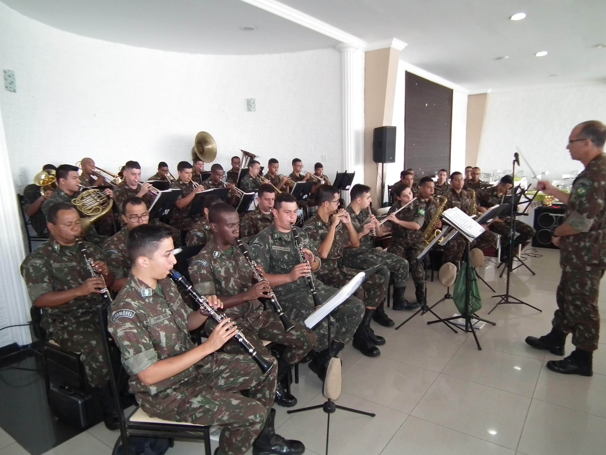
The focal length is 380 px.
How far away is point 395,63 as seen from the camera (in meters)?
7.29

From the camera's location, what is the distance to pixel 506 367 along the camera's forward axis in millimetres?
3180

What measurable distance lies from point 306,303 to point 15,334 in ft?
9.46

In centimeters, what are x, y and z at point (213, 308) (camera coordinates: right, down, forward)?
(-49, 44, 206)

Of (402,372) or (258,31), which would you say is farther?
(258,31)

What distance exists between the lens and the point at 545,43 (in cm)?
729

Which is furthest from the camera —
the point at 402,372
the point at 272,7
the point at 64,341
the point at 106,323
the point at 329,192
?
the point at 272,7

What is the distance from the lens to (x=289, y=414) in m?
2.68

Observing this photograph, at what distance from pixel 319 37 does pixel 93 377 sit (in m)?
6.04

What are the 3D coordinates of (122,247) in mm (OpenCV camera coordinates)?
(-1560, 171, 3258)

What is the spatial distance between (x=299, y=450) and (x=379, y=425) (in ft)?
1.91

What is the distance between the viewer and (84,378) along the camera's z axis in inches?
98.4

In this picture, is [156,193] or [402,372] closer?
[402,372]

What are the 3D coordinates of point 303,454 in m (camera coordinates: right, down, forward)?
(0.00, 1.39, 2.31)

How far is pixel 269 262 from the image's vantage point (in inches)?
122

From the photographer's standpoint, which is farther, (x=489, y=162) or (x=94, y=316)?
(x=489, y=162)

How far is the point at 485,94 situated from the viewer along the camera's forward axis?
1288 cm

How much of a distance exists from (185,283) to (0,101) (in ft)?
15.8

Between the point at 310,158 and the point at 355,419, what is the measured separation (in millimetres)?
5992

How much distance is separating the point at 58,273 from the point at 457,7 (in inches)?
234

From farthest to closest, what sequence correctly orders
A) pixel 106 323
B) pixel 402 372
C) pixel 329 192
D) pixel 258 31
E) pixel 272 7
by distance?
pixel 258 31 → pixel 272 7 → pixel 329 192 → pixel 402 372 → pixel 106 323

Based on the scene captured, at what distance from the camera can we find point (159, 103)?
7.16 m

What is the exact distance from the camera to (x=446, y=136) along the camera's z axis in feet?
37.7
